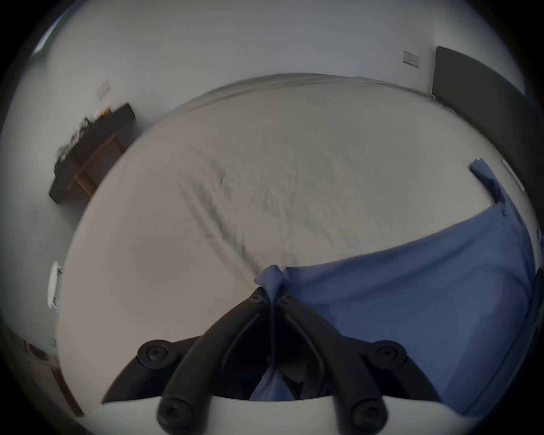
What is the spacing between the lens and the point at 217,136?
0.29m

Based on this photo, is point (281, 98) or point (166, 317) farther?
point (281, 98)

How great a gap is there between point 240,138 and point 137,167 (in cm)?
30.4

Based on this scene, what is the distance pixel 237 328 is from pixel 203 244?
10.7 centimetres

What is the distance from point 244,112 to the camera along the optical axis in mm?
348

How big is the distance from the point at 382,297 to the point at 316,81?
77.8 cm

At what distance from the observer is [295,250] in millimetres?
133

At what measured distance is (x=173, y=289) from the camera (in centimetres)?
12.8

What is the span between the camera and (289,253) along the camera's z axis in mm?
133

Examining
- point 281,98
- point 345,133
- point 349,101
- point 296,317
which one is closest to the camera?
point 296,317

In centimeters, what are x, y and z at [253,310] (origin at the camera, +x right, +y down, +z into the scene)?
(-1.0, 5.0, 7.7)

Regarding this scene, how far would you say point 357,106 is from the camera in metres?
0.31

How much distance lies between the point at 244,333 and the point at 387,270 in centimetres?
12.0

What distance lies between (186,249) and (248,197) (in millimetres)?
89

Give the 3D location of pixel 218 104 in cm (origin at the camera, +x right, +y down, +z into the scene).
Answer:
(-19.0, -40.6, 46.2)

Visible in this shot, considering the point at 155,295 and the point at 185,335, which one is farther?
the point at 155,295

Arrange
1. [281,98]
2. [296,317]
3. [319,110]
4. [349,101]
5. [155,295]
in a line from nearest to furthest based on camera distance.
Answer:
[296,317] < [155,295] < [319,110] < [349,101] < [281,98]

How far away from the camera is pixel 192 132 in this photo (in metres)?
0.34

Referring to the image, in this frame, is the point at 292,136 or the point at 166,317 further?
the point at 292,136

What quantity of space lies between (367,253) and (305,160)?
0.14 m

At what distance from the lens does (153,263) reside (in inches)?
5.83

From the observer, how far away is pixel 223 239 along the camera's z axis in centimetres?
15.1

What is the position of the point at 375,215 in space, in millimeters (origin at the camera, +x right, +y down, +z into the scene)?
(102, -2, 138)
